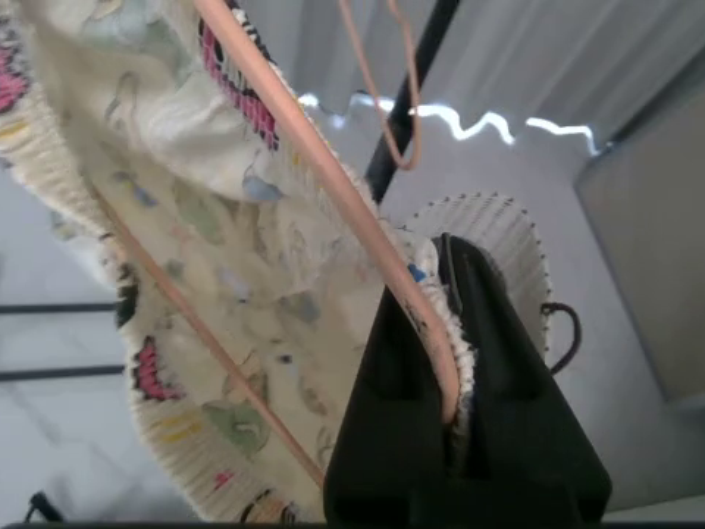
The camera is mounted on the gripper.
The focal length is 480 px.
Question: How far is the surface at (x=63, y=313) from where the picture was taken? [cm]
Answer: 108.5 cm

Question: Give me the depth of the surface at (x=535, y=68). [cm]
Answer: 141.2 cm

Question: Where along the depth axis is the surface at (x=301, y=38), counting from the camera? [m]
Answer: 1.244 m

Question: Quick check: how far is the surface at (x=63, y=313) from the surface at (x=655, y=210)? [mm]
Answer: 1566 mm

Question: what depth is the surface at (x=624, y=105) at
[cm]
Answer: 156.4 cm

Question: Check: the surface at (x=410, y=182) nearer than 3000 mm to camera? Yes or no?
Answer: yes

